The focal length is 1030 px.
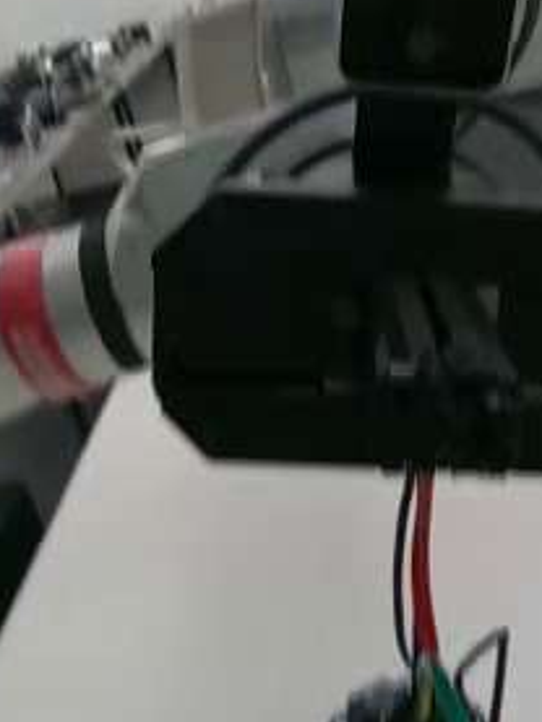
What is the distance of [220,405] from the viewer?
0.236 m

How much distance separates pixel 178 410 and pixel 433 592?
46.2cm

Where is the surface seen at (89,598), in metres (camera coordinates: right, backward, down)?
(-0.129, -0.772, 0.171)

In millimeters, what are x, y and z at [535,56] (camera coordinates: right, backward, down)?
(1322, -4946, -1529)

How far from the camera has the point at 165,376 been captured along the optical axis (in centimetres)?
24.1

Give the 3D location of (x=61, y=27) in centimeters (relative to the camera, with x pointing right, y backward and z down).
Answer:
(-101.1, -499.6, -162.3)

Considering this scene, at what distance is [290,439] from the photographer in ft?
0.773

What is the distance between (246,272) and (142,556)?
23.73 inches

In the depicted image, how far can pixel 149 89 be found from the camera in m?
4.112

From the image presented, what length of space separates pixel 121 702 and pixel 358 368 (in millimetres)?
484

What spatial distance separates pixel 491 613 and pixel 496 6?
474 mm

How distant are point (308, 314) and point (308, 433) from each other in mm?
27

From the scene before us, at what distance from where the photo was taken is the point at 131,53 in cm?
422.6

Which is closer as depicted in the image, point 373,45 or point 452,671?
point 373,45

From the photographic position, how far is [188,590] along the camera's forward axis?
2.445 ft

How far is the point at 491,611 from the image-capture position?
632 millimetres

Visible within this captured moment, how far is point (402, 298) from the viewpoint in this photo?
21.9cm

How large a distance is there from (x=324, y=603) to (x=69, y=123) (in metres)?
2.762

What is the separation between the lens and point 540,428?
23.6cm
